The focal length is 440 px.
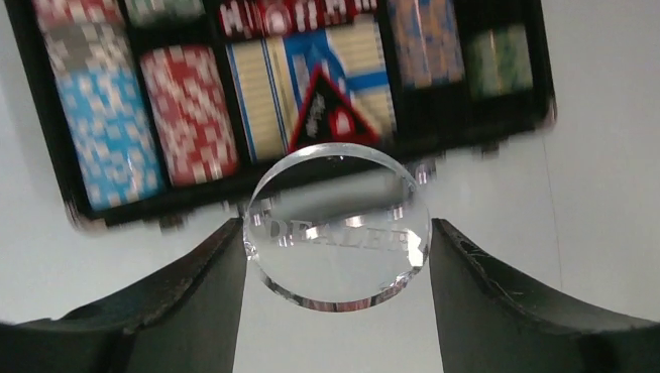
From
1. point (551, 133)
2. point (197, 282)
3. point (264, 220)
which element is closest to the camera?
point (197, 282)

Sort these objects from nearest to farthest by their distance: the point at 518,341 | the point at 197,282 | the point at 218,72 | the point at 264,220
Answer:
the point at 518,341
the point at 197,282
the point at 264,220
the point at 218,72

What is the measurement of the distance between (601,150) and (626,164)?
0.97 inches

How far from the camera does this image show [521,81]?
25.3cm

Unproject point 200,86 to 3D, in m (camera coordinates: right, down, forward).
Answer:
(-0.068, -0.053, 0.231)

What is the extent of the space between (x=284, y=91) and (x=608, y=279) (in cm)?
28.8

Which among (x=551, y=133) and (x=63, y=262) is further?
(x=551, y=133)

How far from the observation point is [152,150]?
23.9cm

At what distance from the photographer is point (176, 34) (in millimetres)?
244

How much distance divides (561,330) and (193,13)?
240 mm

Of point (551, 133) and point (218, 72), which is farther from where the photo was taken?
point (551, 133)

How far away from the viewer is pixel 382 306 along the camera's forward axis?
1.008ft

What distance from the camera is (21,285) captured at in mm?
274

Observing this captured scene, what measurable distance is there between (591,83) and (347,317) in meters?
0.25

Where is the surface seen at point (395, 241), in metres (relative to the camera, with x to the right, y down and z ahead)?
(0.022, 0.019, 0.146)

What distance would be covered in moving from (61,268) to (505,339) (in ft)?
0.93

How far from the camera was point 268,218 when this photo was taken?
14.7 centimetres

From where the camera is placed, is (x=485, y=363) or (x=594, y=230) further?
(x=594, y=230)

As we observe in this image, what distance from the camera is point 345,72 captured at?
0.836ft

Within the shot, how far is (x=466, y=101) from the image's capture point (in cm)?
27.1

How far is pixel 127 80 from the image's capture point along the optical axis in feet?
0.76

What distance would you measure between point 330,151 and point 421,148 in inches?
5.18

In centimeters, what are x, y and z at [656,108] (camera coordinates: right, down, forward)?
(25.2, -6.0, 31.9)
